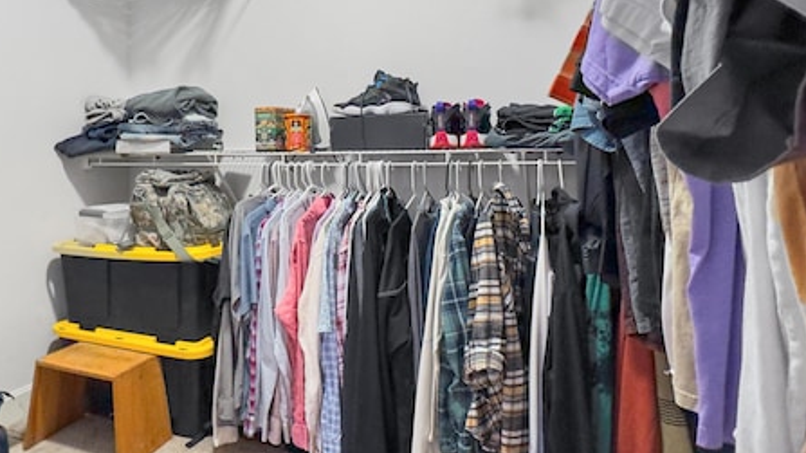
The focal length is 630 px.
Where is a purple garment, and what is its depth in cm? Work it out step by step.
Position in the image: (716, 307)
Opposite edges: (713, 184), (716, 448)
Apparent span = √((716 - 713)² + (448 - 184)²) = 264 px
Physical span ≈ 47.1 cm
Depth = focal length × physical span / apparent span = 630 × 47.1 / 264 = 112.4 cm
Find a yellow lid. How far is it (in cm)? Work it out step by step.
Position in the image: (136, 251)
Opposite edges: (54, 249), (222, 253)
Apparent span = √((222 - 54)² + (253 - 249)²) = 168 px
Physical span ≈ 67.5 cm
Depth = focal length × physical span / apparent span = 630 × 67.5 / 168 = 253.1 cm
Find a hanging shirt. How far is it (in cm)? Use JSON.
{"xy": [379, 352], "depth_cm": 209.0}
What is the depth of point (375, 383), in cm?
207.1
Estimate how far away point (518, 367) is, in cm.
196.0
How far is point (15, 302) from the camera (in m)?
2.624
